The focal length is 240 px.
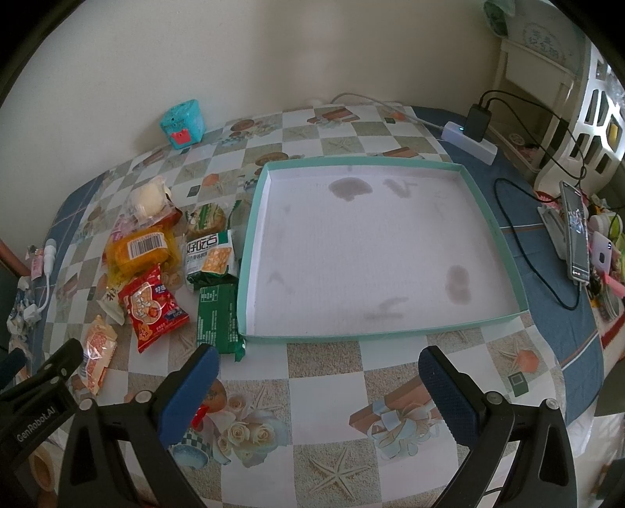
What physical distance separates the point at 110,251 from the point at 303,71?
1.586ft

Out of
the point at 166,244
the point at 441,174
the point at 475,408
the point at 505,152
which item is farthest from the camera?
the point at 505,152

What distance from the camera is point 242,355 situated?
199 millimetres

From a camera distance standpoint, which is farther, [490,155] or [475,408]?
[490,155]

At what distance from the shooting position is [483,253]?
0.792 ft

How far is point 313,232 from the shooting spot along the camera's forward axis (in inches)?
10.51

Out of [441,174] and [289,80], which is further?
[289,80]

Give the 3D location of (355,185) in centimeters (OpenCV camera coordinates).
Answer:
(5.1, -11.9, 30.0)

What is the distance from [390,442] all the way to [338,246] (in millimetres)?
199

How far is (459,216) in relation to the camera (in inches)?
10.61

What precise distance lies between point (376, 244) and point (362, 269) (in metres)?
0.037

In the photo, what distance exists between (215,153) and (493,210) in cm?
47.8

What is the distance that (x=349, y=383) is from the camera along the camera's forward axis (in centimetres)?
19.2

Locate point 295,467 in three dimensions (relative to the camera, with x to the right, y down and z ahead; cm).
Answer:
(-1.8, 15.9, 15.3)

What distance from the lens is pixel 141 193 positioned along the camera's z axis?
0.242 meters

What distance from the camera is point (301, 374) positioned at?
0.199 meters

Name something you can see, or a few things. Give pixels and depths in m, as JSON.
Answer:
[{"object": "shallow tray", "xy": [484, 219], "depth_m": 0.252}]

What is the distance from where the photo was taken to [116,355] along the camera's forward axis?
209 mm
